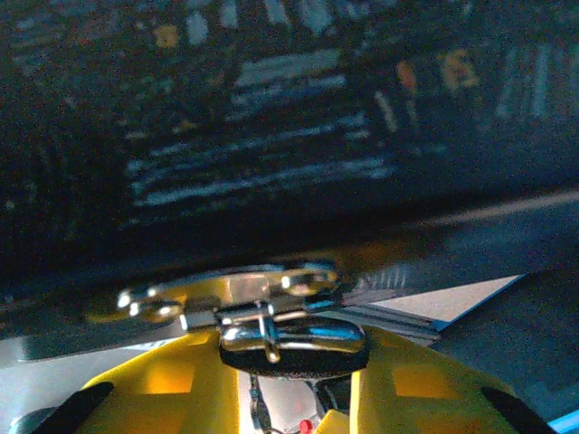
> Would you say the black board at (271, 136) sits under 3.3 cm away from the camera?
No.
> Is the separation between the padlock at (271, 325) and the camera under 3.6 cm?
No.
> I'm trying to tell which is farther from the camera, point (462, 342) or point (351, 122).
Point (462, 342).
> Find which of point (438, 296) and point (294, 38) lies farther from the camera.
Point (438, 296).
